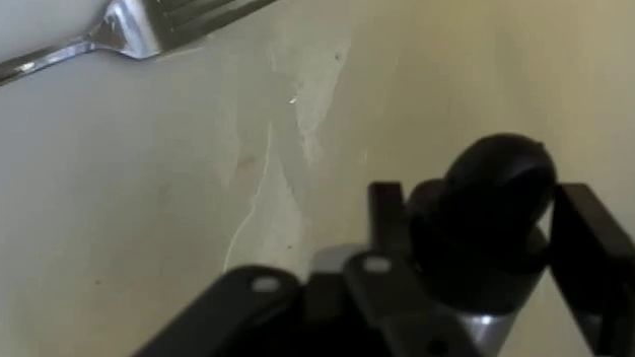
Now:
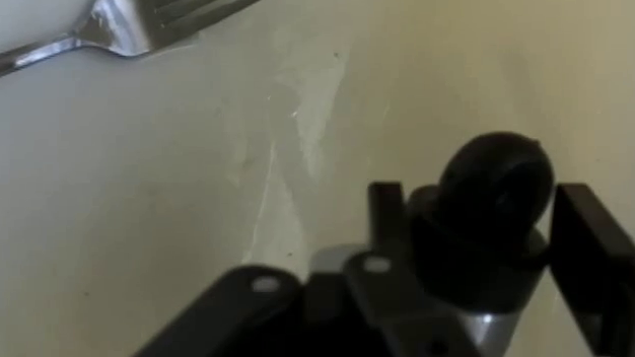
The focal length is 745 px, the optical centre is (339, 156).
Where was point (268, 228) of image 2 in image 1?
[268, 220]
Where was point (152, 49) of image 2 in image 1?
[162, 51]
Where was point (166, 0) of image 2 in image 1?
[175, 5]
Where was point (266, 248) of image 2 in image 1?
[266, 241]
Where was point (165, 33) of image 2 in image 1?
[174, 37]
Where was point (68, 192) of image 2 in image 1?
[81, 187]
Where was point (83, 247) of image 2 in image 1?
[95, 239]
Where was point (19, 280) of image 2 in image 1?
[35, 269]
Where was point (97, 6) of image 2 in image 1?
[110, 11]
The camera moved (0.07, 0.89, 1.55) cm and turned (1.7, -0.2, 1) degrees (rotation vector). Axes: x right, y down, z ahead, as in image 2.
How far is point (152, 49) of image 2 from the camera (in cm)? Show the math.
Same point in image 1: (162, 51)
Lens distortion: small
Corrected for the turn = (162, 51) rotated by (-1.7, 0.2, -1) degrees = (164, 77)
Parallax in y = 77 - 49 = 28 px
Pixels from centre = 77 - 156 = -79 px
Depth = (focal length * move down - pixels from centre * move ahead) / parallax = (745 * 0.89 - (-79) * 1.55) / 28 = (663.05 - (-122.45)) / 28 = 785.5 / 28 = 28.1 cm
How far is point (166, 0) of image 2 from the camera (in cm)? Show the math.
Same point in image 1: (175, 5)
Lens distortion: small
Corrected for the turn = (175, 5) rotated by (-1.7, 0.2, -1) degrees = (176, 31)
Parallax in y = 31 - 0 = 31 px
Pixels from centre = 31 - 156 = -125 px
Depth = (focal length * move down - pixels from centre * move ahead) / parallax = (745 * 0.89 - (-125) * 1.55) / 31 = (663.05 - (-193.75)) / 31 = 856.8 / 31 = 27.6 cm
